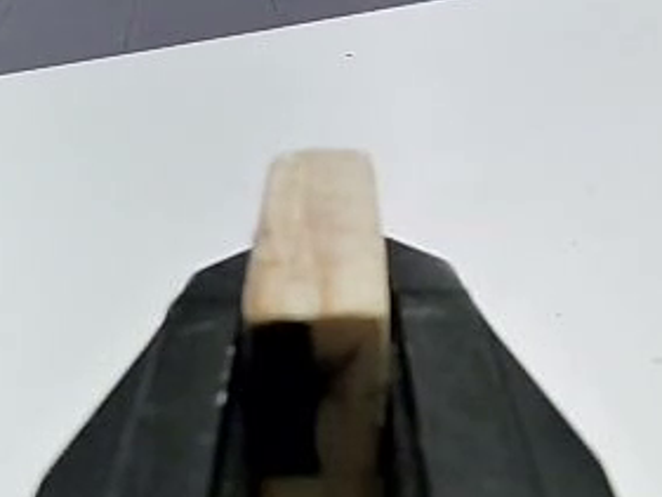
[request] Which one is deeper in the image, pixel (415,373) or pixel (519,158)?
[reply] I think pixel (519,158).
[request] Which one is deeper in the image, pixel (411,300) or pixel (583,90)?
[reply] I think pixel (583,90).
[request] Which one is deeper in the image, pixel (302,88) or pixel (592,356)?
[reply] I think pixel (302,88).
